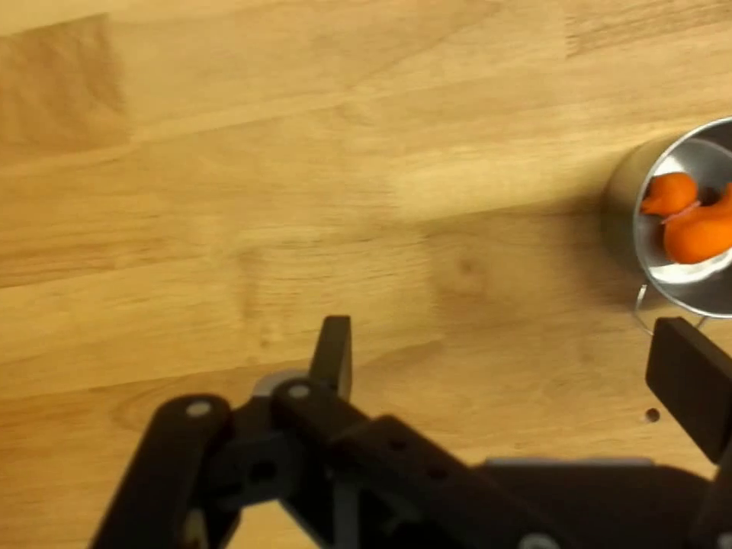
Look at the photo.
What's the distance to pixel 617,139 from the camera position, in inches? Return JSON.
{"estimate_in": 12.6}
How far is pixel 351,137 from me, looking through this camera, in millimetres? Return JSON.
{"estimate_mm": 342}
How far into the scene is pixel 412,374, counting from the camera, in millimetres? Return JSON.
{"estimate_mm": 365}
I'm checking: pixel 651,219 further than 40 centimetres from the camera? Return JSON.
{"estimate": false}
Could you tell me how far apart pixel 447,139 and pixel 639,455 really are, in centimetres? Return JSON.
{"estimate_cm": 23.8}
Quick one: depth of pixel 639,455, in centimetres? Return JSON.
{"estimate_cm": 35.4}
